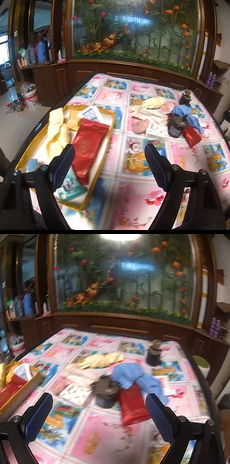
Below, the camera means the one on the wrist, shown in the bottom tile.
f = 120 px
Please work out how wide the yellow cloth located at 103,360 is. (in cm) Answer in JSON.
Answer:
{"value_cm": 5}
how long is the yellow cloth located at 103,360 actually, not in the image
(in cm) Answer in JSON.
Answer:
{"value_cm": 18}
In terms of depth, which comes first from the camera: the dark bottle located at 154,354 or the patterned cloth located at 75,393? Answer in JSON.
Answer:
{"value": "patterned cloth"}
Using depth, how far is the dark bottle located at 154,354 from the blue cloth located at 130,378, in cm? Answer in JSON.
Answer:
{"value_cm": 16}
Which is the far one, the blue cloth located at 130,378 or the yellow cloth located at 103,360? Answer in JSON.
Answer:
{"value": "yellow cloth"}
Can you tell me whether the small red packet located at 131,406 or the pink picture-patterned cover located at 95,439 is closer to the camera? Answer in JSON.
Answer:
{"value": "pink picture-patterned cover"}
